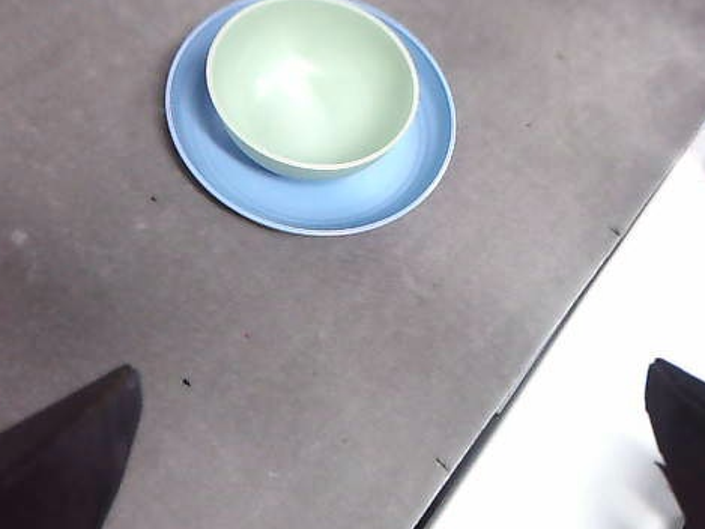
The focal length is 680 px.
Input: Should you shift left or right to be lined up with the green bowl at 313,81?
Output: left
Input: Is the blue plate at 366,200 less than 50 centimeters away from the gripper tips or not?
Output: yes
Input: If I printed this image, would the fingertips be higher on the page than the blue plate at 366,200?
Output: no
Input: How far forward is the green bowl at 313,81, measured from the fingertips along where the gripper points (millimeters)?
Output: 395
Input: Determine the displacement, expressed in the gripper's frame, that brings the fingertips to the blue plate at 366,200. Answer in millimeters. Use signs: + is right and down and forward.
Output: (-22, 82, 337)
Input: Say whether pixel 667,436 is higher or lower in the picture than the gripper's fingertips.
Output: lower
